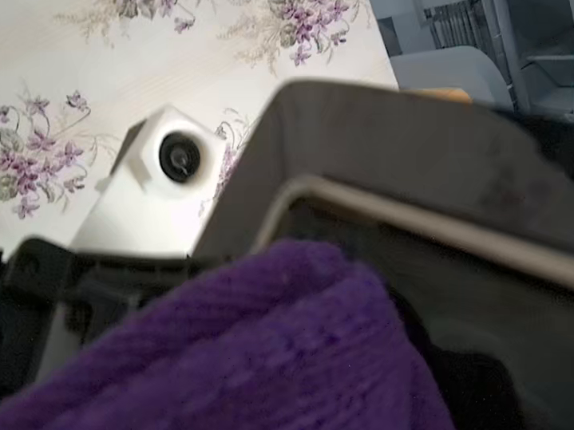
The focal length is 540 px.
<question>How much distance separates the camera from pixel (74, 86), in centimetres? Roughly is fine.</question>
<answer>61 cm</answer>
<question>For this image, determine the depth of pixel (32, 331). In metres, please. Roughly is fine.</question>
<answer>0.18 m</answer>
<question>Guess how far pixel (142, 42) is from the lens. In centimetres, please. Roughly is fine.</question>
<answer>63 cm</answer>
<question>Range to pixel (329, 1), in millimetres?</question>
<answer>689 mm</answer>
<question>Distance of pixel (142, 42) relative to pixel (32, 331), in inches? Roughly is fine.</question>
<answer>20 in</answer>
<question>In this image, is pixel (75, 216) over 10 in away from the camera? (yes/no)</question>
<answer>yes</answer>
